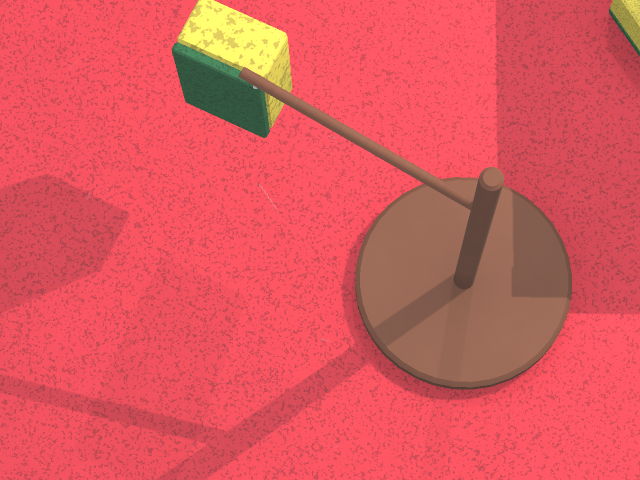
The range from the camera to the sponge at pixel x=222, y=61 is 97 centimeters.
As far as I can tell, the spot at x=495, y=310 is 112 centimeters from the camera.
The spot at x=527, y=198 has a depth from the camera of 114 centimeters.
The distance from the sponge at pixel x=222, y=61 to the spot at x=270, y=64 is 3 centimeters.
The spot at x=403, y=359 is at a depth of 111 centimeters.
Looking through the camera, the spot at x=388, y=246 is about 113 centimeters away.
